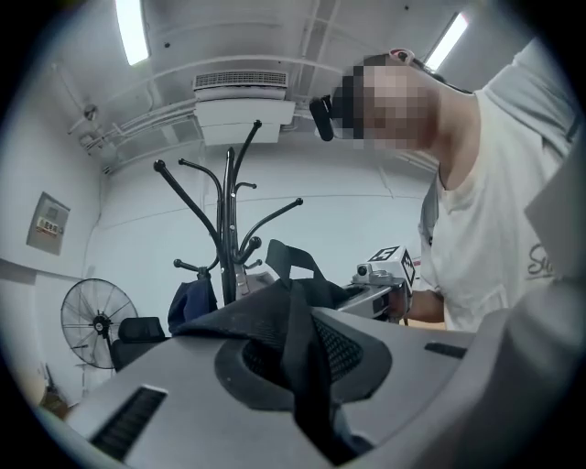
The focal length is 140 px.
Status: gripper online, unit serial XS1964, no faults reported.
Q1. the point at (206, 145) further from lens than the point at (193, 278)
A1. Yes

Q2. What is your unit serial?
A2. My unit serial is XS1964.

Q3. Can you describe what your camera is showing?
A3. A person in a white top with a device strapped to their head leans in at the right of a white-walled room, with a black coat stand and a fan behind a grey surface.

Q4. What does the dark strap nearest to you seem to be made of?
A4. Woven fabric

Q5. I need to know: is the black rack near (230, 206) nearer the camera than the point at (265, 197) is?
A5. Yes

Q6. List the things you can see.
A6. A person, a black coat stand, a fan, an air conditioning unit, ceiling lights, a wall sign and a white cube with black markings.

